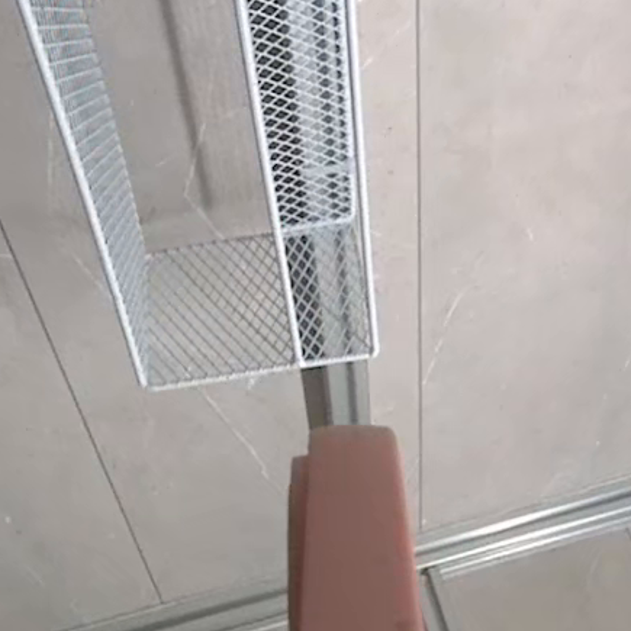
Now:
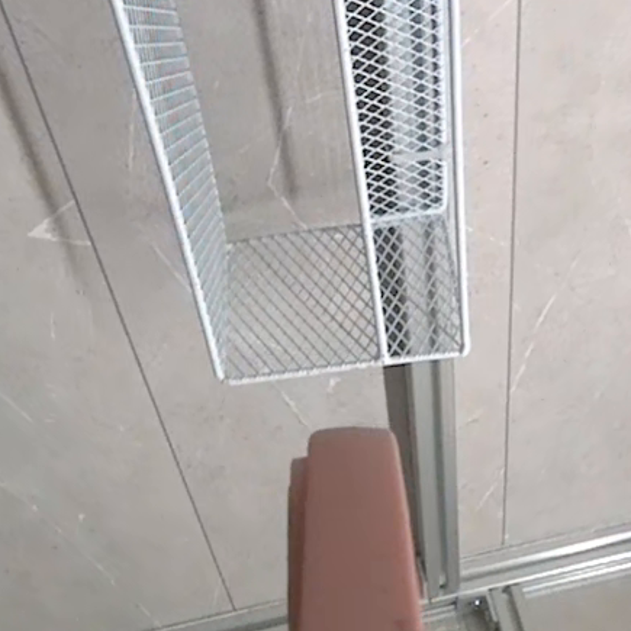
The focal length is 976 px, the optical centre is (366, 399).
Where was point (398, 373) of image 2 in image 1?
[314, 375]
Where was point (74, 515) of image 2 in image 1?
[1, 518]
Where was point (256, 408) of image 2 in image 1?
[178, 409]
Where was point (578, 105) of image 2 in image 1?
[475, 118]
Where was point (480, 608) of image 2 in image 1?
hidden
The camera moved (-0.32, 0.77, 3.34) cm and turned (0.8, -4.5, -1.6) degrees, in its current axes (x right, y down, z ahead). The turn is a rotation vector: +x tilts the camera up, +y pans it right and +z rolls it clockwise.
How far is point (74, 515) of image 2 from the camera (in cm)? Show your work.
Match in image 1: (1, 518)
Lens distortion: small, but non-square pixels can throw off triangulation
Depth by eye ≈ 73.9 cm
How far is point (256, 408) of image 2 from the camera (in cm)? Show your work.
Match in image 1: (178, 409)
Lens distortion: small
Without the rotation = (178, 409) rotated by (-0.8, 4.5, 1.6) degrees = (256, 418)
Shift in y = 418 - 408 = 10 px
Pixels from centre = 418 - 399 = 19 px
Depth = (focal length * move down - pixels from centre * move ahead) / shift = (976 * 0.77 - 19 * 3.34) / 10 = (751.52 - 63.46) / 10 = 688.06 / 10 = 68.8 cm
